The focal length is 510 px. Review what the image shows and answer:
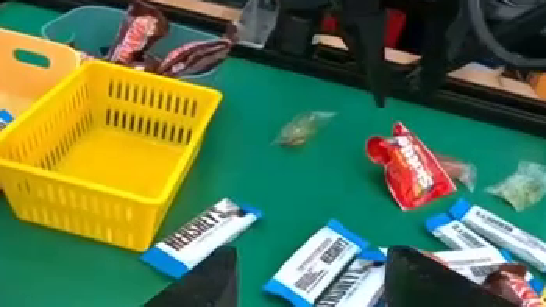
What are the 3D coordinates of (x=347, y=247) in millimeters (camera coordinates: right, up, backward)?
(52, -66, -356)

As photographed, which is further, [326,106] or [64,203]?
[326,106]

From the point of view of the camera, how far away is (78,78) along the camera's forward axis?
382 mm

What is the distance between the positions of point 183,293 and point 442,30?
1.054ft

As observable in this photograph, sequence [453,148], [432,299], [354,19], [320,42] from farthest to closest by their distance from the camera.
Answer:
[320,42] → [453,148] → [354,19] → [432,299]

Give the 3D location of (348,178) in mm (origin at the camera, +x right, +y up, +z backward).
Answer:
(65, -22, -444)

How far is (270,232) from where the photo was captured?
36.4 cm

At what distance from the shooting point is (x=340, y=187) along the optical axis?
16.95 inches

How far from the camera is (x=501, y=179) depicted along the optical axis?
49.9 cm

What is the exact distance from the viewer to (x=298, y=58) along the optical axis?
24.09 inches

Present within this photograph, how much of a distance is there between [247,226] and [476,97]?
409 mm

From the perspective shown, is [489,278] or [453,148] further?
[453,148]

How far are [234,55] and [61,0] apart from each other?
223 millimetres

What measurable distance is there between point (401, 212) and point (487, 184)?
12.0 centimetres

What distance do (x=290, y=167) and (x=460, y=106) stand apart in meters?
0.27

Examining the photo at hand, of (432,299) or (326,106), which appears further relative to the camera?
(326,106)

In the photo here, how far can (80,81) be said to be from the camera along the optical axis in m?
0.39

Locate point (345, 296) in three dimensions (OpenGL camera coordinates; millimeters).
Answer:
(44, -88, -308)

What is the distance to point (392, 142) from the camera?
1.462ft

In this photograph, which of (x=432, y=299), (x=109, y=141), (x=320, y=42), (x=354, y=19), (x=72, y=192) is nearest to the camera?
(x=432, y=299)

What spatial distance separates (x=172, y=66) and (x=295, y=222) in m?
0.17

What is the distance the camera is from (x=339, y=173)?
0.45 meters

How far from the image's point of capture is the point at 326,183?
1.413 feet
